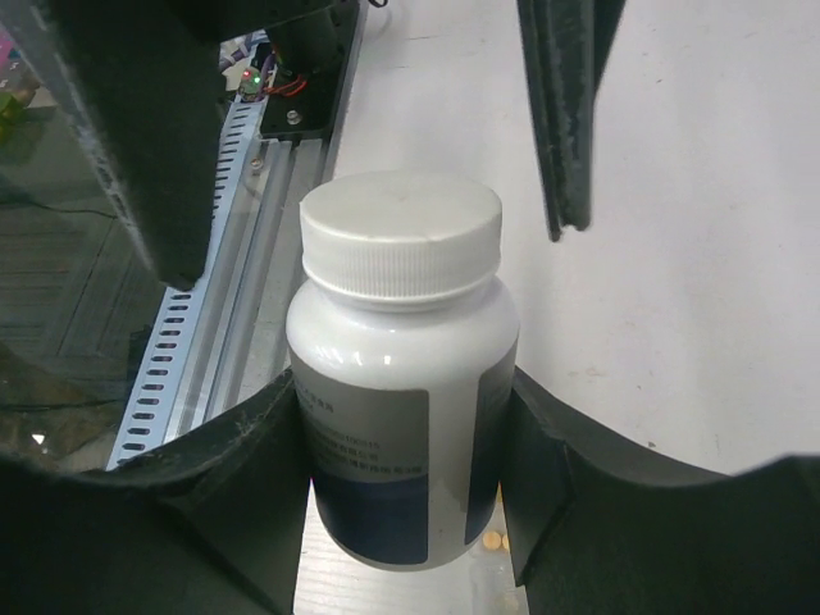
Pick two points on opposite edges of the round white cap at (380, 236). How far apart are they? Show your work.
Physical span ≈ 3.6 cm
Opposite edges: (303, 236), (499, 236)
Apparent span = 499 − 303 = 196 px
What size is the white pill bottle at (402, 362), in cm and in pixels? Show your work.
Physical span ≈ 9.1 cm
Opposite edges: (402, 172), (402, 569)
Apparent span = 569 − 172 = 397 px
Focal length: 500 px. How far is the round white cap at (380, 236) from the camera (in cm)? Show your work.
Depth = focal length × physical span / apparent span = 500 × 3.6 / 196 = 9.2 cm
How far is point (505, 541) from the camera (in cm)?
27.7
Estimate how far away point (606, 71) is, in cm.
43.1
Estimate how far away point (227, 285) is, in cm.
39.8
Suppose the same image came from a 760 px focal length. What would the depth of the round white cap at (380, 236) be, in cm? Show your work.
Depth = focal length × physical span / apparent span = 760 × 3.6 / 196 = 14.0 cm
